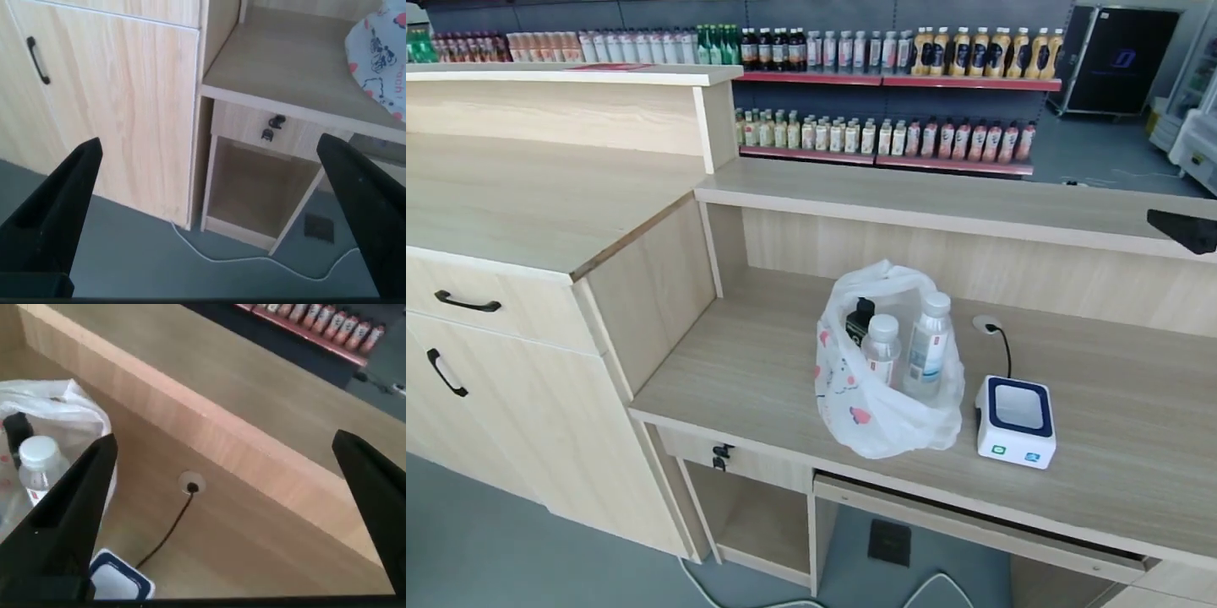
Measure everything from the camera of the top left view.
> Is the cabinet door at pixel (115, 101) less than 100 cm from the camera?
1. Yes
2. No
1.
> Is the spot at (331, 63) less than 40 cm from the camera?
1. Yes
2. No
2.
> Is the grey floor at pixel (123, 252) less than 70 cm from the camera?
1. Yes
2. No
2.
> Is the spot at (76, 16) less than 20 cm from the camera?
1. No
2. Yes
1.
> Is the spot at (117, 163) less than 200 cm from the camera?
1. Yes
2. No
1.
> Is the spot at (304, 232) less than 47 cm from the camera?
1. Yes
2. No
2.
